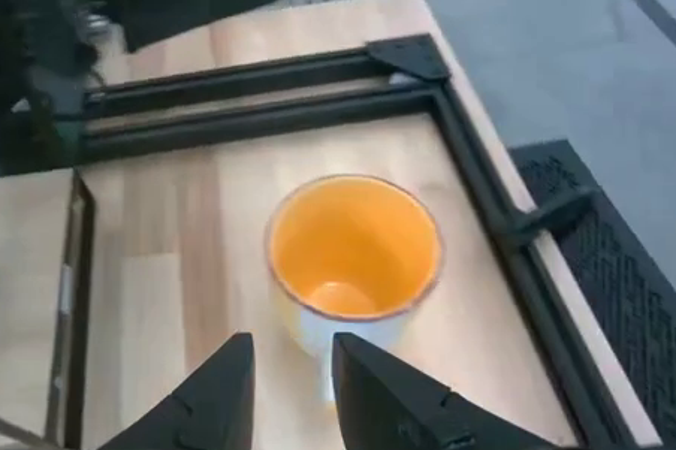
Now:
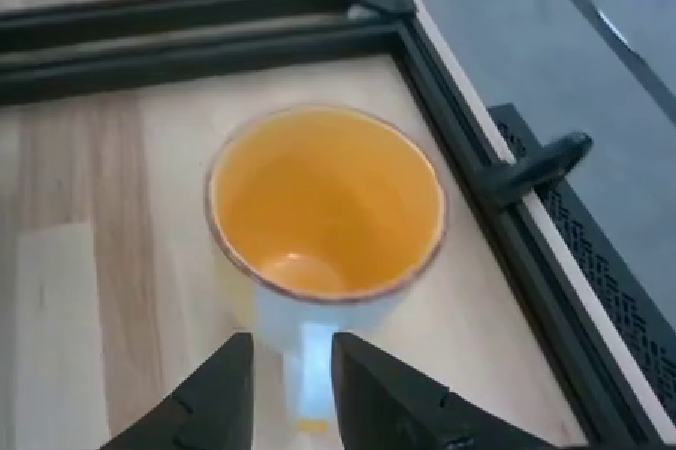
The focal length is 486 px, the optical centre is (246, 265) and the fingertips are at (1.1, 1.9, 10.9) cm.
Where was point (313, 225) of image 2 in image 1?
[349, 262]
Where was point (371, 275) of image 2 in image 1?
[390, 300]
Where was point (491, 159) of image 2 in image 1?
[507, 207]
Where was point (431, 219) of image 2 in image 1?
[428, 263]
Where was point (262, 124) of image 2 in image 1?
[308, 189]
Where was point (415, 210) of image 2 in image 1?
[421, 255]
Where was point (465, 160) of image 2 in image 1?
[486, 207]
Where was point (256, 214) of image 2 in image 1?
[304, 254]
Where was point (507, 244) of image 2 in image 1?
[519, 280]
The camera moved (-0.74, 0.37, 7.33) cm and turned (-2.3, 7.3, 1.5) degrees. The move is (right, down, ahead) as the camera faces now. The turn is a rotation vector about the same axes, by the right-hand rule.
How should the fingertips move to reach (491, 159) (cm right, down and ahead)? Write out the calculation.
Same point in image 1: (507, 207)
Lens distortion: small
Without the rotation = (507, 207) rotated by (2.3, -7.3, -1.5) degrees = (431, 185)
Disparity in x = 431 - 491 = -60 px
Pixels from centre = 431 - 246 = 185 px
Depth = (focal length · move right - pixels from centre · move ahead) / disparity = (486 · (-0.74) - 185 · 7.33) / (-60) = (-359.64 - 1356.05) / (-60) = -1715.69 / (-60) = 28.6 cm
Right of the camera = (x - centre x) · depth / focal length = (491 - 246) · 28.6 / 486 = 14.4 cm
Down from the camera = (y - centre y) · depth / focal length = (159 - 265) · 28.6 / 486 = -6.2 cm
Offset = (right, down, depth) - fingertips = (14.4, -6.2, 28.6) - (1.1, 1.9, 10.9) = (13.3, -8.1, 17.7) cm
Between the fingers? no
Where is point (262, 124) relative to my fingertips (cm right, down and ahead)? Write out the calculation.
Same point in image 1: (308, 189)
Lens distortion: small
Without the rotation = (308, 189) rotated by (2.3, -7.3, -1.5) degrees = (244, 169)
Disparity in y = 169 - 124 = 45 px
Pixels from centre = 169 - 265 = -96 px
Depth = (focal length · move down - pixels from centre · move ahead) / disparity = (486 · 0.37 - (-96) · 7.33) / 45 = (179.82 - (-703.68)) / 45 = 883.5 / 45 = 19.6 cm
Right of the camera = (x - centre x) · depth / focal length = (262 - 246) · 19.6 / 486 = 0.6 cm
Down from the camera = (y - centre y) · depth / focal length = (124 - 265) · 19.6 / 486 = -5.7 cm
Offset = (right, down, depth) - fingertips = (0.6, -5.7, 19.6) - (1.1, 1.9, 10.9) = (-0.5, -7.6, 8.7) cm
Between the fingers? no
